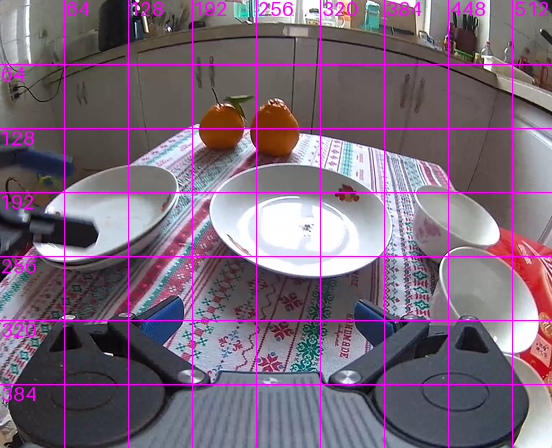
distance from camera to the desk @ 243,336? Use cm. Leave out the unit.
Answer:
18.0
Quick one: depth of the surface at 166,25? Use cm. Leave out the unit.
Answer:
108.3
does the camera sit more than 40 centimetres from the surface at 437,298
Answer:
no
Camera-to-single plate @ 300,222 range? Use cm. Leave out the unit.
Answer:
29.1
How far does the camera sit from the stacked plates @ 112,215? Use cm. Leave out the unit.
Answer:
28.5
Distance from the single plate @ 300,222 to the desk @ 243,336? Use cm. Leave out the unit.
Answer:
14.8
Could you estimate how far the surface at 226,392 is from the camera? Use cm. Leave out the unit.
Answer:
5.0
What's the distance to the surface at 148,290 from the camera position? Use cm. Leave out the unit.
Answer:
20.7
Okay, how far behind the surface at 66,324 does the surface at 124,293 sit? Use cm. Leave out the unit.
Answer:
13.5
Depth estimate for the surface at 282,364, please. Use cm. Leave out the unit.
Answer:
16.4
